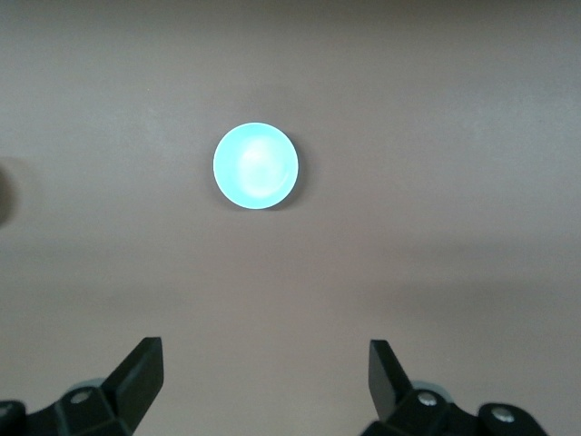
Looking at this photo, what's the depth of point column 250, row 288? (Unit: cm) 55.7 cm
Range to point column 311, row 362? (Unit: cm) 56.4 cm
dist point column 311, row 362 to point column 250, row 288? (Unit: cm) 15.7 cm
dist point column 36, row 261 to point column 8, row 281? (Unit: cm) 6.3 cm
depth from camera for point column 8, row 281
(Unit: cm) 58.1 cm
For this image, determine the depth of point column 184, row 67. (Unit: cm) 52.3 cm
